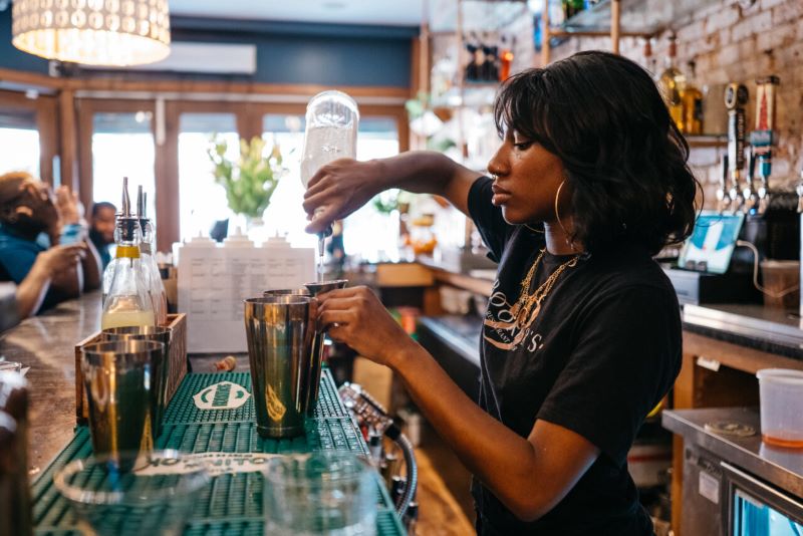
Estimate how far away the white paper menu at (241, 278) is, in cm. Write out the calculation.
Endpoints: (177, 279), (314, 279)
Real size ≈ 35.1 cm
Size in pixels = 314 − 177 = 137 px
Focal length ≈ 710 px
Distance = focal length × real size ÷ size in pixels = 710 × 35.1 ÷ 137 = 181.9 cm
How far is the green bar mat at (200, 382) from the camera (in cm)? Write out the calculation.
Endpoints: (163, 416), (349, 413)
Real size ≈ 32.0 cm
Size in pixels = √((349 − 163)² + (416 − 413)²) = 186 px
Distance = focal length × real size ÷ size in pixels = 710 × 32.0 ÷ 186 = 122.2 cm
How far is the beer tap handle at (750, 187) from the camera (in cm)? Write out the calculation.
Endpoints: (748, 149), (752, 215)
Real size ≈ 23.4 cm
Size in pixels = √((752 − 748)² + (215 − 149)²) = 66 px
Distance = focal length × real size ÷ size in pixels = 710 × 23.4 ÷ 66 = 251.7 cm
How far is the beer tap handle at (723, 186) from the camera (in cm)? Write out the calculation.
Endpoints: (721, 155), (724, 211)
Real size ≈ 21.0 cm
Size in pixels = √((724 − 721)² + (211 − 155)²) = 56 px
Distance = focal length × real size ÷ size in pixels = 710 × 21.0 ÷ 56 = 266.2 cm
